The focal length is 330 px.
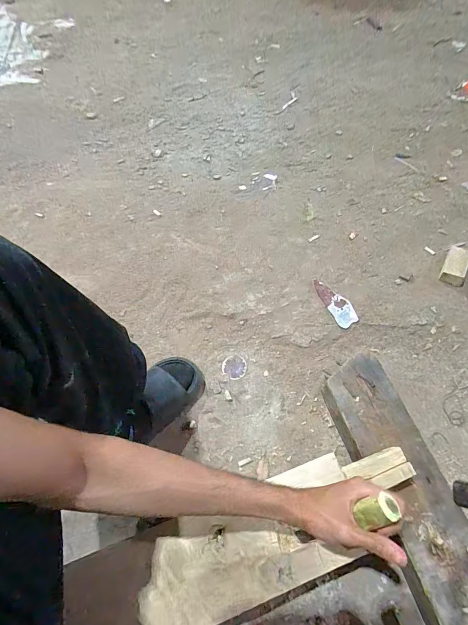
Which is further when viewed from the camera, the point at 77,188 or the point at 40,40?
the point at 40,40

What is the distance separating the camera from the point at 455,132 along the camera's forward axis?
1007 mm

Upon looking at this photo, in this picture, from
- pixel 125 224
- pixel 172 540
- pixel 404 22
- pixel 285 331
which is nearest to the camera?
pixel 172 540

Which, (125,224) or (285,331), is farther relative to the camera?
(125,224)

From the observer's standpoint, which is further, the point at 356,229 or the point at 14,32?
the point at 14,32

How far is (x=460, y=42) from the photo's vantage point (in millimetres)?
1220

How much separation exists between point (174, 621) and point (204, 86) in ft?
5.273

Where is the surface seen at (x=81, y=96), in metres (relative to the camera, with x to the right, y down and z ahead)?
(-0.608, -0.861, 1.377)

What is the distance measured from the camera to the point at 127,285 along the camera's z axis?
0.823m

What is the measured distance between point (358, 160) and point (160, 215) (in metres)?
0.612

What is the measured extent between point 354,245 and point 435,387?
38.7 cm

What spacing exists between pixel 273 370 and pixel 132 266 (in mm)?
446

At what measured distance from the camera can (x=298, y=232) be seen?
87.3 centimetres

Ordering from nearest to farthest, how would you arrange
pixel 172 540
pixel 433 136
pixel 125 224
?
pixel 172 540 → pixel 125 224 → pixel 433 136

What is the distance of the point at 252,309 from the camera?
0.771m

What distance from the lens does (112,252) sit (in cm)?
87.3

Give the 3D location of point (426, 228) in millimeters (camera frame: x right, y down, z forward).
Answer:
(512, -221, 857)

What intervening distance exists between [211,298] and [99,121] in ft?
2.869

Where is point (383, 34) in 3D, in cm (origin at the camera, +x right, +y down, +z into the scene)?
(58.7, -108.5, 130.2)

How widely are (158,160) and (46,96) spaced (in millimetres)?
650

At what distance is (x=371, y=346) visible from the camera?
71.6 cm

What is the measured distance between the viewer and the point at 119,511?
34.4 centimetres

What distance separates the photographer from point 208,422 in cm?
66.3
